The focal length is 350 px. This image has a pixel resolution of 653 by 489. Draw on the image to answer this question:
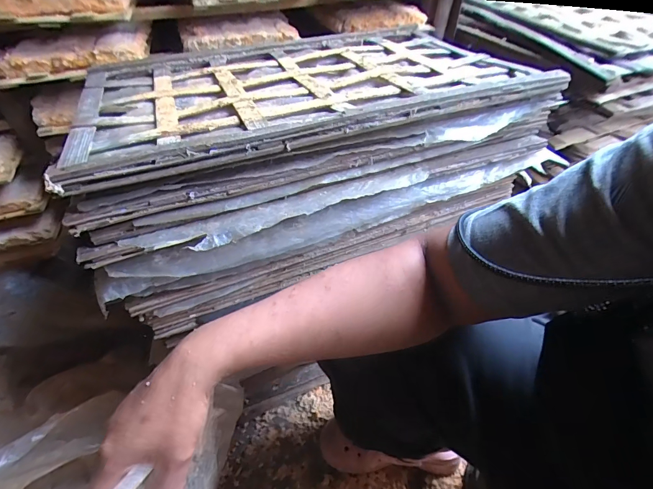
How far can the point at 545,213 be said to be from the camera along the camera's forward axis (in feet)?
0.770

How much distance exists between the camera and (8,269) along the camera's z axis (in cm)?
80.9

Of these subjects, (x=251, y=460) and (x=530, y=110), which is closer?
(x=530, y=110)

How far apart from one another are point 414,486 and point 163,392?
58.9 centimetres

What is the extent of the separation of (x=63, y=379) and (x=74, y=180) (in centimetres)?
55.4

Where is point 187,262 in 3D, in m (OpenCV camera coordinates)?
(-0.146, 0.019, 0.362)

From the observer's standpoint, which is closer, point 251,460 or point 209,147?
point 209,147

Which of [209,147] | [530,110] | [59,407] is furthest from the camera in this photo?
[59,407]

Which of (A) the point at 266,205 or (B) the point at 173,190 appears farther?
(A) the point at 266,205

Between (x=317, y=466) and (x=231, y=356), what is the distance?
0.517m

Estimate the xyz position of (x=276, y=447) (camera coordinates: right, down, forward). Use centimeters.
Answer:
(-9.9, 39.9, 67.9)

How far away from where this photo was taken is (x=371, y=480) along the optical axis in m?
0.642

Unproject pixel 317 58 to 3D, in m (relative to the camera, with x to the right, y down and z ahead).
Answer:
(-0.014, -0.306, 0.566)

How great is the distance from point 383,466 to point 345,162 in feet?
1.915

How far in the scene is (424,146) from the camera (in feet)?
1.266

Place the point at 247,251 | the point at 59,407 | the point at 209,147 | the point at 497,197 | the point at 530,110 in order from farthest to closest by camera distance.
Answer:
the point at 59,407 > the point at 497,197 > the point at 530,110 > the point at 247,251 > the point at 209,147

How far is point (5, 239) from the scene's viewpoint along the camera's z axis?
720mm

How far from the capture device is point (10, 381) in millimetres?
697

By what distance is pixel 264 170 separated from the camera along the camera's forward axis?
0.333m

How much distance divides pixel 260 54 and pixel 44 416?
0.737 metres

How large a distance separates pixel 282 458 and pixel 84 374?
404mm

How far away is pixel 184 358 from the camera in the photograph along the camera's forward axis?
0.859 ft

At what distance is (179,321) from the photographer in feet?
1.366
